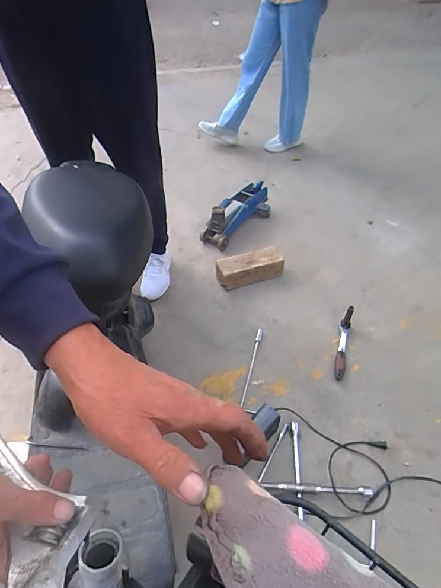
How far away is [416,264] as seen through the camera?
140.8cm

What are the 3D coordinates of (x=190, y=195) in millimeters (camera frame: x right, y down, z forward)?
(-151, -497, 1804)

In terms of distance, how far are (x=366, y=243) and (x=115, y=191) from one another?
1.179 m

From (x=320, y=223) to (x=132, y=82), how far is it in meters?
0.970

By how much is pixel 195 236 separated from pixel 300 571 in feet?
4.724

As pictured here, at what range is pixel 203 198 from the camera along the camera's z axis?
1.767 metres

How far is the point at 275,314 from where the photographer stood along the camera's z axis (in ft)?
4.152

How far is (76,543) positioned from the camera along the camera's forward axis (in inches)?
11.29

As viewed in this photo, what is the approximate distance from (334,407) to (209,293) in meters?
0.578

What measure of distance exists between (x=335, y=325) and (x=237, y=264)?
1.337 feet

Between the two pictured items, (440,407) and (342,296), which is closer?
(440,407)

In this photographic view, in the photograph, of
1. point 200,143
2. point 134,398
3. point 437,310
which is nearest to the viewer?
point 134,398

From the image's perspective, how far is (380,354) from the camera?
1.160 m

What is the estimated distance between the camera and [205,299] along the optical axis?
1.321 metres

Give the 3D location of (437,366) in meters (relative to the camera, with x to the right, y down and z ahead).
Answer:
(0.676, 0.225, 1.119)

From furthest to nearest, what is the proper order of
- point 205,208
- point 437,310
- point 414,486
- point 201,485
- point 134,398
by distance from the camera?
point 205,208 > point 437,310 > point 414,486 > point 134,398 > point 201,485

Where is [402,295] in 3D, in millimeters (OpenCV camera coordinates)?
(669, 5, 1316)

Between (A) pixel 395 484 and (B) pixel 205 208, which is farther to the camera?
(B) pixel 205 208

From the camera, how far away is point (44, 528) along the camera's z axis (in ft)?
0.966

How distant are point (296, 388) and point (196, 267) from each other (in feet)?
2.032

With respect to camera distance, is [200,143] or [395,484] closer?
[395,484]

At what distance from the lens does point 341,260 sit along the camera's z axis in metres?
1.449

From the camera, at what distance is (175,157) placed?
1.987 meters
